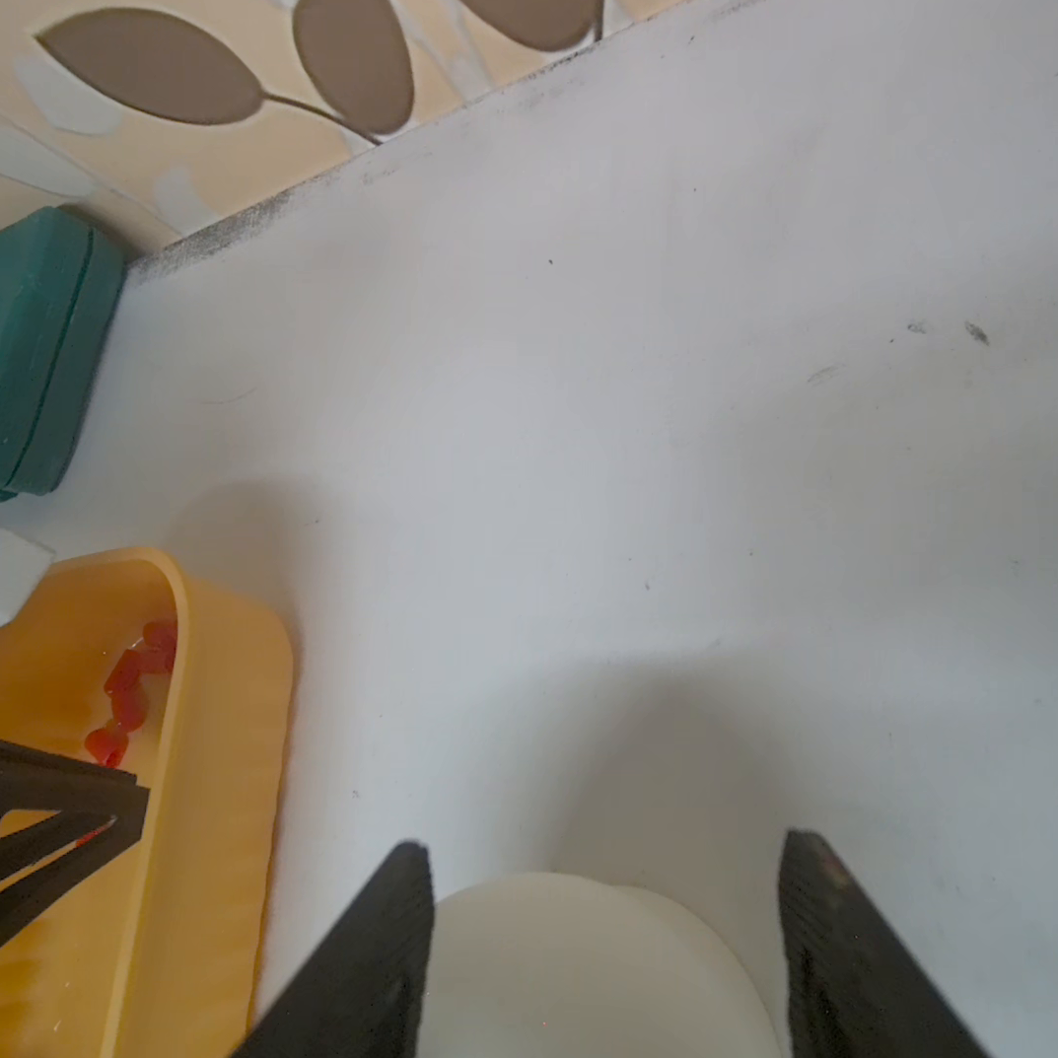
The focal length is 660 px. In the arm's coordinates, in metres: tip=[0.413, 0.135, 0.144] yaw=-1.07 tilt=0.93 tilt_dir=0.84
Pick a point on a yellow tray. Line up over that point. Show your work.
Yellow tray: pixel (122, 1043)
Going straight down, the gripper lands at: (777, 838)
Error right in the image ≈ -0.202 m
Error up in the image ≈ -0.059 m
Image right, in the arm's axes = (cos(yaw), sin(yaw)) = (cos(-1.07), sin(-1.07)) = (0.480, -0.877)
Image up, in the arm's axes = (-sin(yaw), cos(yaw)) = (0.877, 0.480)
Move = error right × image right + error up × image up = -0.202 × (0.480, -0.877) + (-0.059) × (0.877, 0.480) = (-0.149, 0.149) m
New position = tip + move = (0.413, 0.135) + (-0.149, 0.149) = (0.264, 0.284) m
Length of the move = √((-0.149)² + 0.149²) = 0.211 m
Lined up to begin with (within 0.02 m)? 0.211 ≥ 0.02, so no
